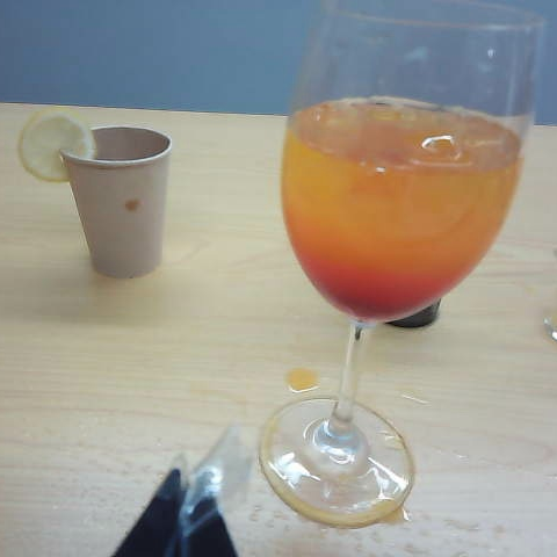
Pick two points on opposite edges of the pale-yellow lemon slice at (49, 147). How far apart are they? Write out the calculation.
Physical span: about 4.5 cm
Endpoints: (27, 171), (76, 120)
Span in pixels = sqrt((76 - 27)^2 + (171 - 120)^2) = 71 px
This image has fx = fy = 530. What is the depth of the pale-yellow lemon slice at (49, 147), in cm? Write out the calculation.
Depth = focal length * physical span / span in pixels = 530 * 4.5 / 71 = 33.6 cm
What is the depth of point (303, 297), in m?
0.375
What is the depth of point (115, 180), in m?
0.339
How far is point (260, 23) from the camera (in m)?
0.694
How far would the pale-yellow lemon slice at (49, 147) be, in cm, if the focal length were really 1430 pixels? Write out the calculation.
Depth = focal length * physical span / span in pixels = 1430 * 4.5 / 71 = 90.6 cm
